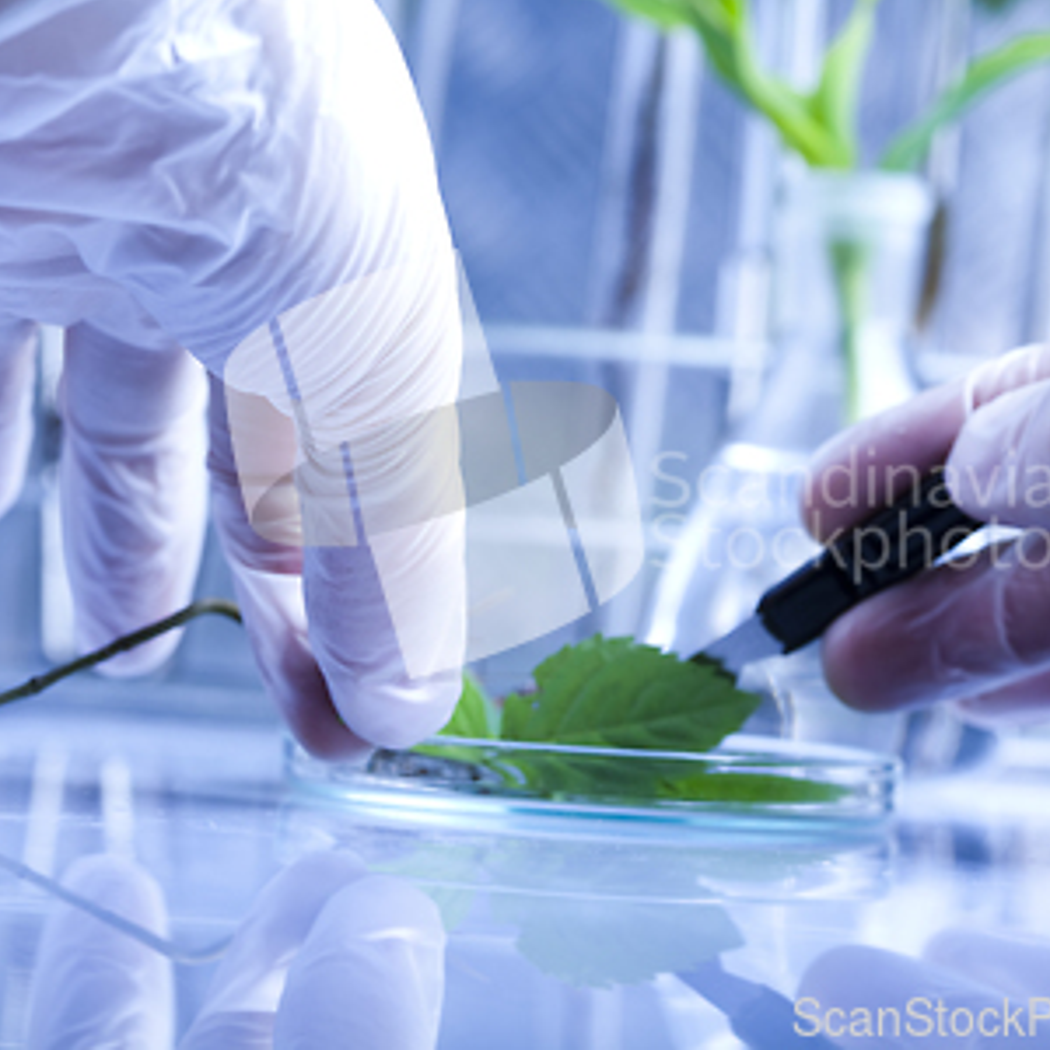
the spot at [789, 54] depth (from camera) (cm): 46.9
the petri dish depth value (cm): 22.1
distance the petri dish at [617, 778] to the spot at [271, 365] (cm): 7.6
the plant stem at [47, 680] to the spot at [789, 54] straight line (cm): 31.4
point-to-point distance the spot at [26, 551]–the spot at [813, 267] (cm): 20.9
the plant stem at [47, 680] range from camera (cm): 23.0
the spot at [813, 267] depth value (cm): 34.8
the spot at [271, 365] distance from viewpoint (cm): 21.6
